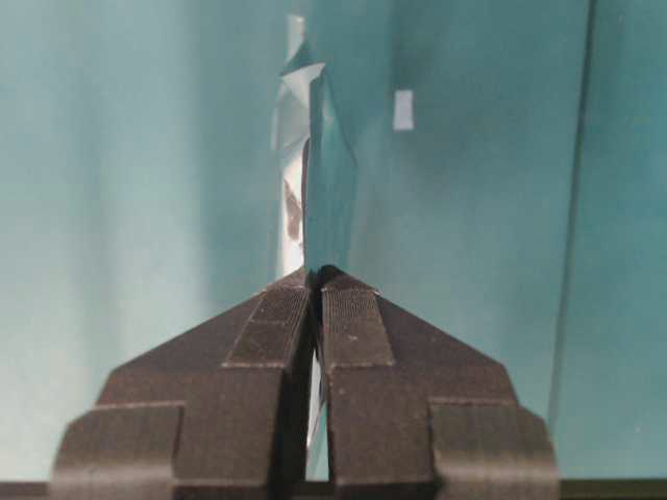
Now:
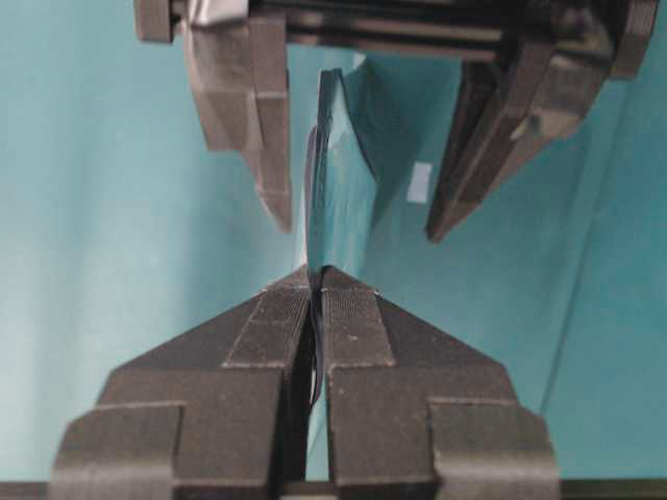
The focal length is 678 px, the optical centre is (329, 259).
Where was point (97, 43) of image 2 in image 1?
[96, 37]
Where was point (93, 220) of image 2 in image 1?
[119, 200]
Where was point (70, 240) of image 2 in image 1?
[102, 221]
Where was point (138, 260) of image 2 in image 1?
[164, 232]
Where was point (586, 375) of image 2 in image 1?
[606, 283]
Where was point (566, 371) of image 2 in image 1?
[585, 282]
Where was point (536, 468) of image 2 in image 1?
on the gripper
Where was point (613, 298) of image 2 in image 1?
[620, 203]
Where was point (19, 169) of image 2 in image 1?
[47, 163]
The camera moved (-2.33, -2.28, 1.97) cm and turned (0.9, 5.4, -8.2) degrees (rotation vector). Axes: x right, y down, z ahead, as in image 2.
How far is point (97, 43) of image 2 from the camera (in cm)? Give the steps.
Same point in image 1: (96, 37)
Lens distortion: small
Corrected for the turn = (96, 37) rotated by (-0.9, -5.4, 8.2) degrees = (59, 5)
Parallax in x = 59 - 97 = -38 px
Pixels from centre = 59 - 329 = -270 px
Depth = (focal length * move right - pixels from centre * move ahead) / parallax = (678 * (-2.33) - (-270) * 1.97) / (-38) = (-1579.74 - (-531.9)) / (-38) = -1047.84 / (-38) = 27.6 cm
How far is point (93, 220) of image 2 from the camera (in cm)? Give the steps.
Same point in image 1: (119, 200)
Lens distortion: small
Corrected for the turn = (119, 200) rotated by (-0.9, -5.4, 8.2) degrees = (58, 174)
Parallax in y = 174 - 220 = -46 px
Pixels from centre = 174 - 259 = -85 px
Depth = (focal length * move down - pixels from centre * move ahead) / parallax = (678 * (-2.28) - (-85) * 1.97) / (-46) = (-1545.84 - (-167.45)) / (-46) = -1378.39 / (-46) = 30.0 cm
